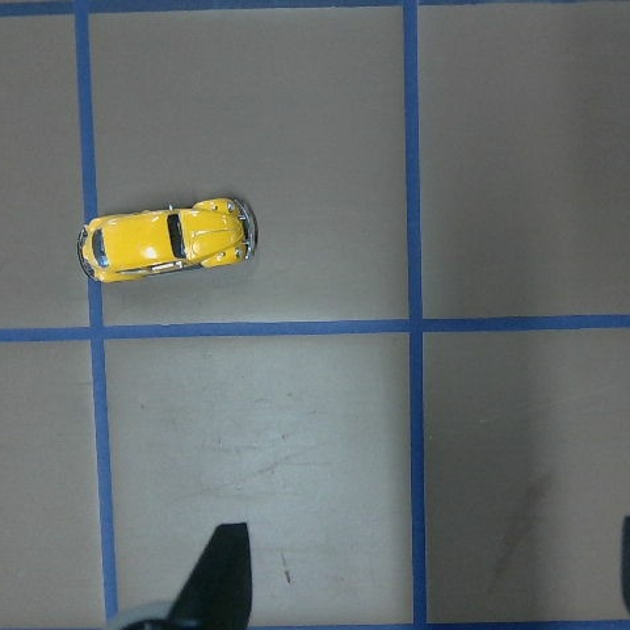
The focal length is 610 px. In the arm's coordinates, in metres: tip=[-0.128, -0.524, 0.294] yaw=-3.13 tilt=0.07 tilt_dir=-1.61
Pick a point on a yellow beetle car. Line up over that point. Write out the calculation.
Yellow beetle car: pixel (213, 232)
Where the gripper would land: (402, 374)
Gap right in the picture ≈ -0.132 m
Gap up in the picture ≈ 0.107 m
Picture right, in the arm's axes = (cos(yaw), sin(yaw)) = (cos(-3.13), sin(-3.13)) = (-1.000, -0.012)
Picture up, in the arm's axes = (-sin(yaw), cos(yaw)) = (0.012, -1.000)
Move = gap right · picture right + gap up · picture up = -0.132 · (-1.000, -0.012) + 0.107 · (0.012, -1.000) = (0.133, -0.105) m
New position = tip + move = (-0.128, -0.524) + (0.133, -0.105) = (0.005, -0.629) m
Length of the move = √(0.133² + (-0.105)²) = 0.169 m
Lined up already (within 0.02 m)? 0.169 ≥ 0.02, so no
